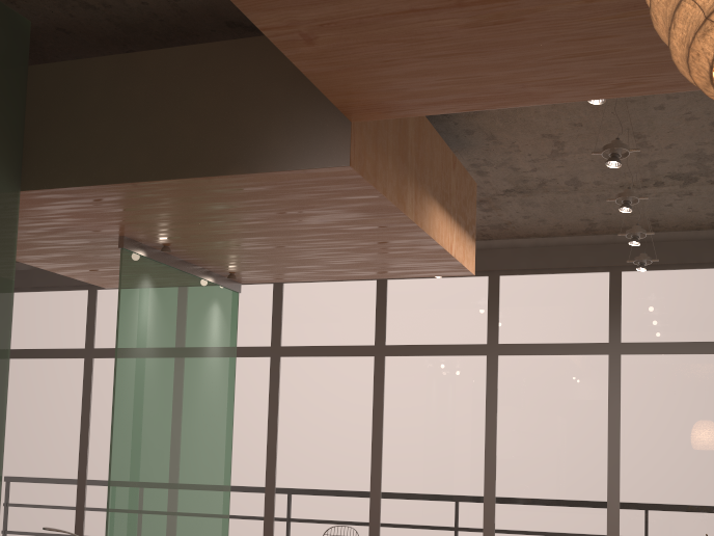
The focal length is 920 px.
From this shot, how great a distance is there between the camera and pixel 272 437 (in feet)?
27.3

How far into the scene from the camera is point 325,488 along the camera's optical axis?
8.04 m

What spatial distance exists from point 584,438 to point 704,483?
0.99 m

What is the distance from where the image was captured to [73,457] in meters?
9.02

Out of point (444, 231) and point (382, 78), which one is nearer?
point (382, 78)

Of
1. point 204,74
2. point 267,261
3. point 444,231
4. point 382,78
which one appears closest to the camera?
point 382,78

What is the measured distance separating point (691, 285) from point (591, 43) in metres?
4.88

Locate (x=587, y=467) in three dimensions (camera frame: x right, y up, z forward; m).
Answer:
(1.89, -1.62, 7.29)

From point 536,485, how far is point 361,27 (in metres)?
5.36

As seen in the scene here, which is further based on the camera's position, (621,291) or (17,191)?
(621,291)

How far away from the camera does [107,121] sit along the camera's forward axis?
4.10m

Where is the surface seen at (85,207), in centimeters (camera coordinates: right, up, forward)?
(-127, 28, 441)

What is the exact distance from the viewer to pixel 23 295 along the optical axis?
9.60 metres

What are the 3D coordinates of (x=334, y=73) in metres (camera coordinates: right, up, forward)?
(-0.07, 0.66, 3.24)

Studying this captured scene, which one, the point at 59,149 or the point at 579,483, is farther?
the point at 579,483

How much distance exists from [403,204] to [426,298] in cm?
385

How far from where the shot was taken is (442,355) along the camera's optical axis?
26.0ft

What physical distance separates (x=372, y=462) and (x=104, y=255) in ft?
11.3

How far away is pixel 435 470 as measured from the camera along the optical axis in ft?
25.4

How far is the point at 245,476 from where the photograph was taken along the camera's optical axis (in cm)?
834

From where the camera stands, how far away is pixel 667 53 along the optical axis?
2.97 m

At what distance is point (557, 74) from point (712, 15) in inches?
105

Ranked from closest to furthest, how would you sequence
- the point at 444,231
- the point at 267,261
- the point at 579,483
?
the point at 444,231 < the point at 267,261 < the point at 579,483
